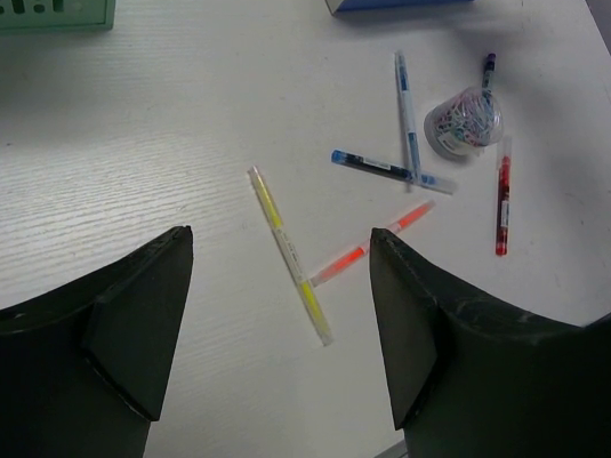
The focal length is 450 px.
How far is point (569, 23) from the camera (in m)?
0.65
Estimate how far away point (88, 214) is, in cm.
31.0
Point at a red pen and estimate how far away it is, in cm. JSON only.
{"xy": [505, 213], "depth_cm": 47.4}
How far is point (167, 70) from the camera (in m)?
0.36
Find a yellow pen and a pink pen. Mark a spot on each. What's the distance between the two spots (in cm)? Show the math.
Yellow pen: pixel (289, 255), depth ≈ 35.9 cm
Pink pen: pixel (338, 266), depth ≈ 37.9 cm
Difference in the image plane ≈ 4.3 cm
Depth difference = 37.9 - 35.9 = 2.0 cm
Distance = √(difference in the image plane² + depth difference²) = √(4.3² + 2.0²) = 4.7 cm
